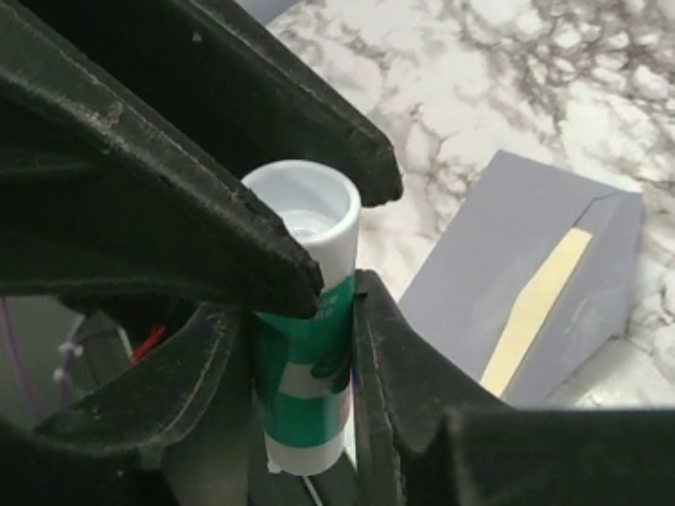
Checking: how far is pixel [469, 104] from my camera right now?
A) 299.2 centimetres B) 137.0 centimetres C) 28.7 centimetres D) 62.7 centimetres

D)

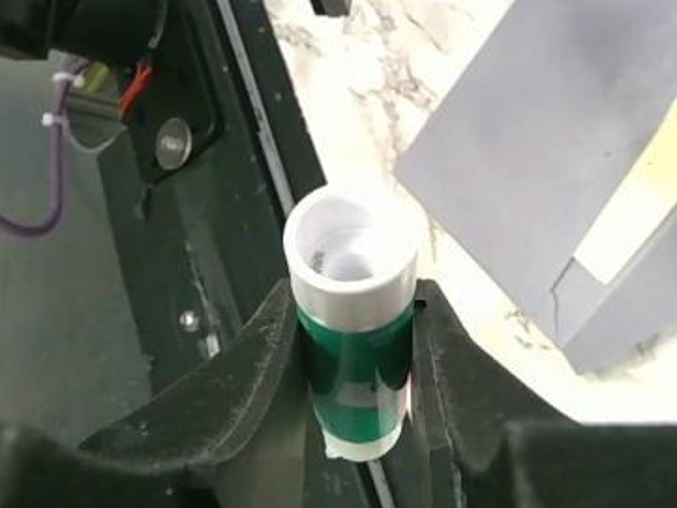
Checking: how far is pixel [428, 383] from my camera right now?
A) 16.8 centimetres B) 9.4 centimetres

B)

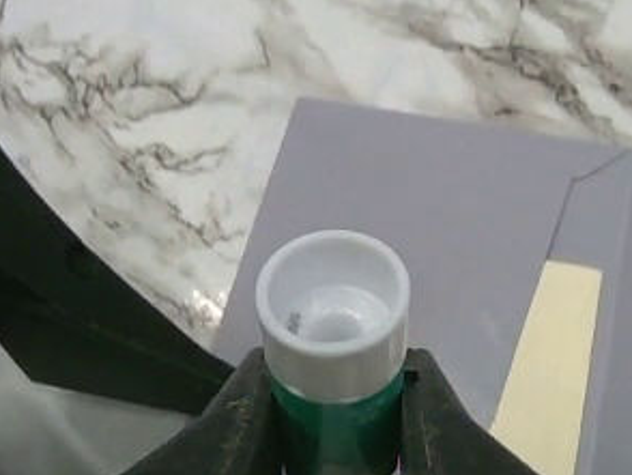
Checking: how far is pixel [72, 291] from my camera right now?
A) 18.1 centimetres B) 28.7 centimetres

A)

